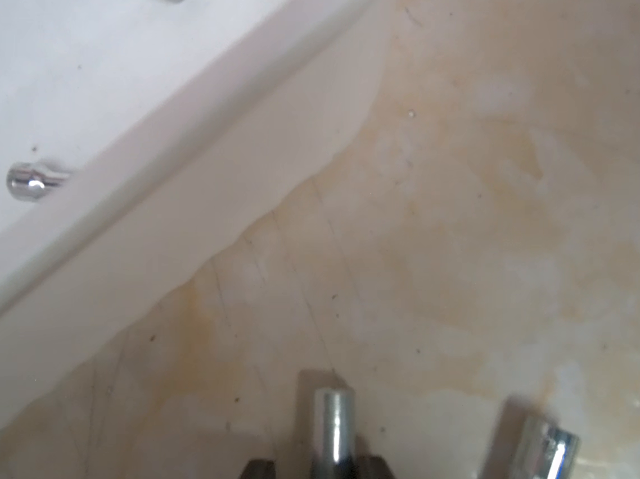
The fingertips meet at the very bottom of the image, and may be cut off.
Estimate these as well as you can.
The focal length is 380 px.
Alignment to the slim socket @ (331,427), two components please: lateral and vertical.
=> right: 5 mm, up: 11 mm
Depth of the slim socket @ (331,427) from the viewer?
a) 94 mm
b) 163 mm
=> a
